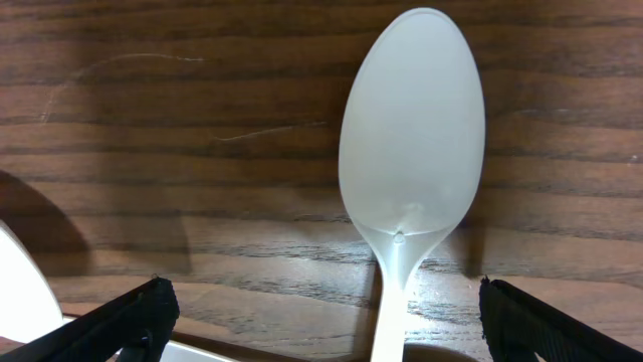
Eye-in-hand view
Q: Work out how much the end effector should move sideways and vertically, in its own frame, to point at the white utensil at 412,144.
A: Move 2.4 centimetres right and 4.3 centimetres up.
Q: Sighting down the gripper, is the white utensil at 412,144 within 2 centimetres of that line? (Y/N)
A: N.
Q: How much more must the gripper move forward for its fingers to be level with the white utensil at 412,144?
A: 1.1 centimetres in the pointing direction.
